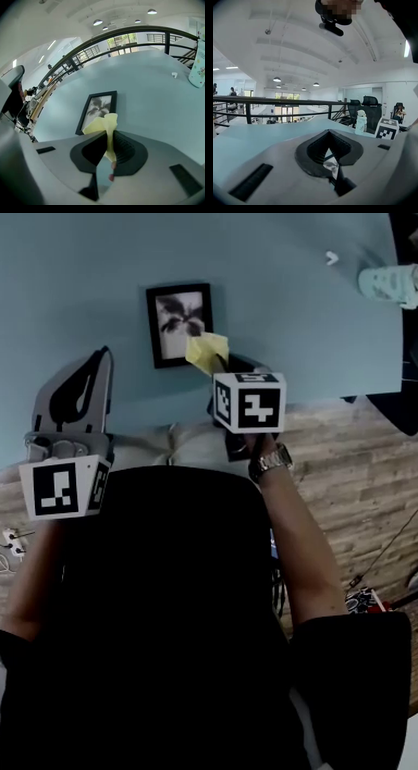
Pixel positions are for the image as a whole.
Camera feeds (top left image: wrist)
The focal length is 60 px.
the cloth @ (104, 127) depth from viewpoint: 0.111m.
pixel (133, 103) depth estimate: 0.167m.
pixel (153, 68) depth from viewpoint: 0.209m.
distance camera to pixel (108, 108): 0.187m.
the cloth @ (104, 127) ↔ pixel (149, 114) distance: 0.122m.
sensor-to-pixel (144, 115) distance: 0.133m.
